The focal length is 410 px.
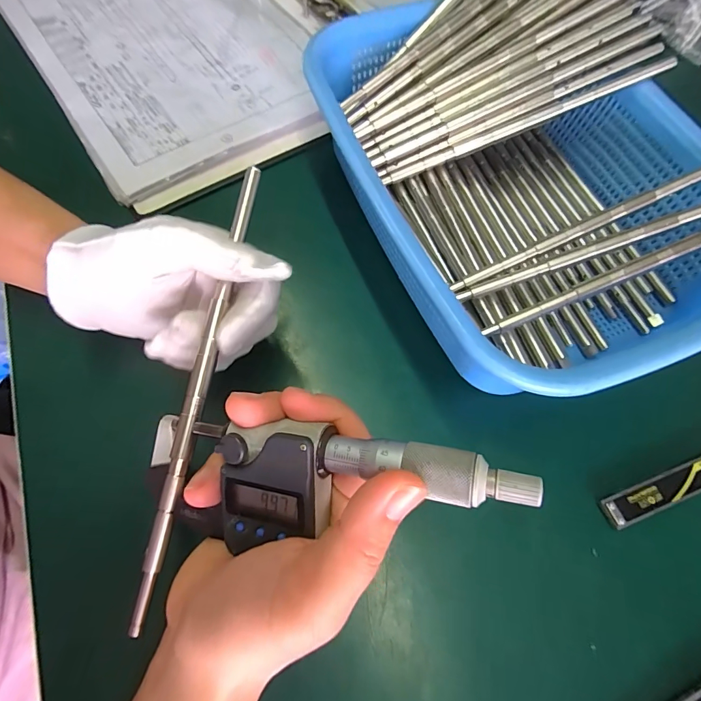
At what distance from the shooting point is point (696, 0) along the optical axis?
0.373 metres

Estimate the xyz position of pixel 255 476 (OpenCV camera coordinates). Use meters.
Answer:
(-0.037, 0.048, 0.158)

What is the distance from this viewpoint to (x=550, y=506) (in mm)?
233

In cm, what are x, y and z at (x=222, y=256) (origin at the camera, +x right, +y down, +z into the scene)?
(-5.8, -4.2, 18.5)

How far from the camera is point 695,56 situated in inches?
15.47

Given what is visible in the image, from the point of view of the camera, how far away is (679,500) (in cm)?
23.0

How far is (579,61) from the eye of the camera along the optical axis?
0.887 feet

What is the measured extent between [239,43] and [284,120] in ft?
0.304

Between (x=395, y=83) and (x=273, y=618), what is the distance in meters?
0.314

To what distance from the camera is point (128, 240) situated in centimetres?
18.7

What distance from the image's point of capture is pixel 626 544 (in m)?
0.225

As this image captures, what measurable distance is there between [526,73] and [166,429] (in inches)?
12.29

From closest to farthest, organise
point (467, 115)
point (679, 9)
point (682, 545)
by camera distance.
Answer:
point (682, 545), point (467, 115), point (679, 9)

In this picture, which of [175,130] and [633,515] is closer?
[633,515]

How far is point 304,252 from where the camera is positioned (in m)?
0.326

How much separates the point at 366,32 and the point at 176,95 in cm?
16.0

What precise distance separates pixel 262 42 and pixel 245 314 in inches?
12.15

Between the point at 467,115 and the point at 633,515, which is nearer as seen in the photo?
the point at 633,515

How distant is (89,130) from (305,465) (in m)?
0.325

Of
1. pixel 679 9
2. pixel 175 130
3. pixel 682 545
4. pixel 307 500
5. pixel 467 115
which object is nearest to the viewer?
pixel 307 500

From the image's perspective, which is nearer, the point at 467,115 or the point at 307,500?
the point at 307,500

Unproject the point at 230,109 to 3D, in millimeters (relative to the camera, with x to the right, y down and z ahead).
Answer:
(-98, -196, 334)

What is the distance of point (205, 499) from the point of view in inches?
6.49
